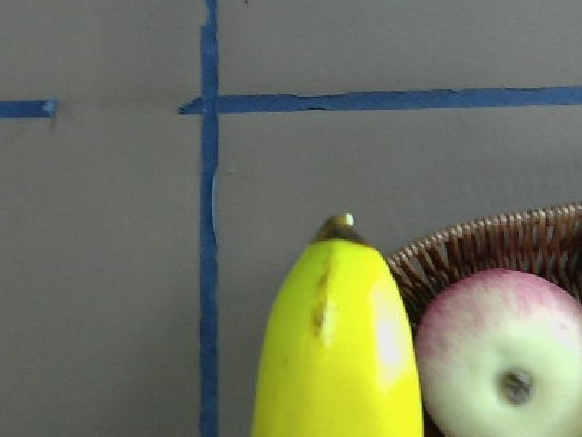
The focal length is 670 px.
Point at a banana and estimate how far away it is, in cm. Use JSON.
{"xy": [336, 420], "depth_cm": 13.1}
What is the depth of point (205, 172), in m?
0.368
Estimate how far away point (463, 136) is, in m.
0.355
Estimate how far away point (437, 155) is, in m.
0.355
